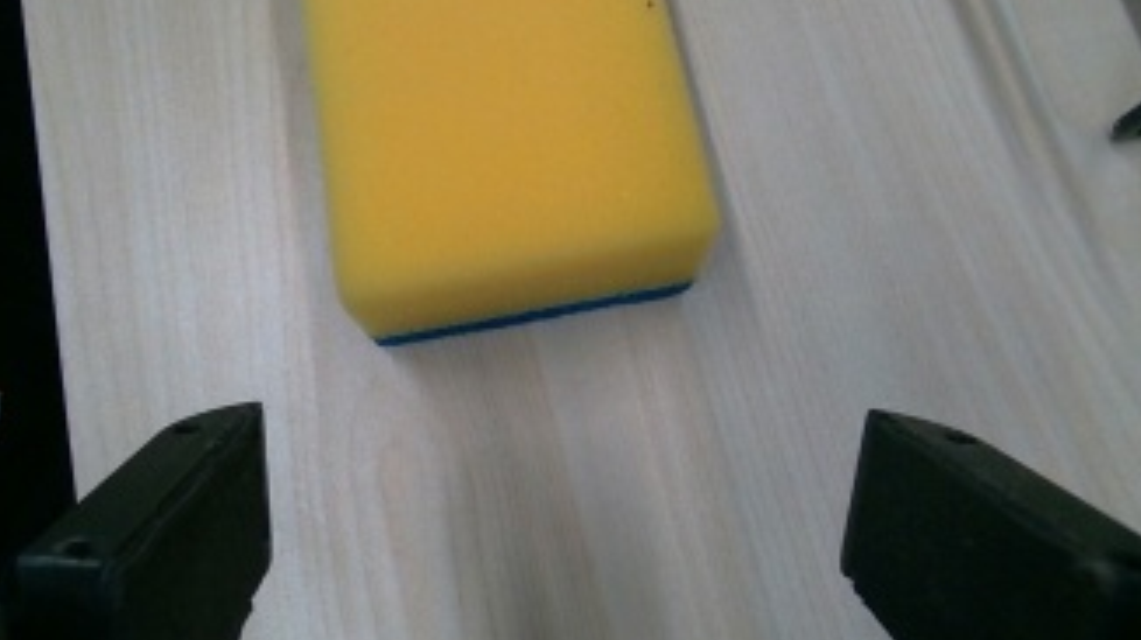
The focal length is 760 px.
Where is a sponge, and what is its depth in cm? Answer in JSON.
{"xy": [505, 134], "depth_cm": 13.9}
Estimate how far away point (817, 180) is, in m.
0.17
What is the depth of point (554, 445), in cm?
16.3
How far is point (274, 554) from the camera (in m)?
0.16
